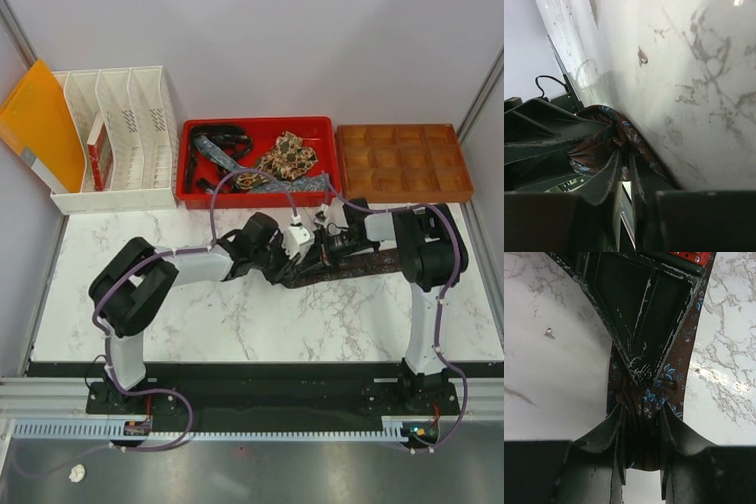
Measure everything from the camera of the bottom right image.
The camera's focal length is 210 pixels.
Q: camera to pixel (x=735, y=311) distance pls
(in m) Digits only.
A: 0.169
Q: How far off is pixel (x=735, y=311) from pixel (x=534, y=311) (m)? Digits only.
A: 0.163
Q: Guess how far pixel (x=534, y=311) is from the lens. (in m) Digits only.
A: 0.163
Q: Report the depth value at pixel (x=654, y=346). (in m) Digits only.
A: 0.126
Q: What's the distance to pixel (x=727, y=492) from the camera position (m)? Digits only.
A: 0.034
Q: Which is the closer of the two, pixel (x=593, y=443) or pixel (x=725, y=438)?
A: pixel (x=593, y=443)
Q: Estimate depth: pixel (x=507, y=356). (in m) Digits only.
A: 0.163
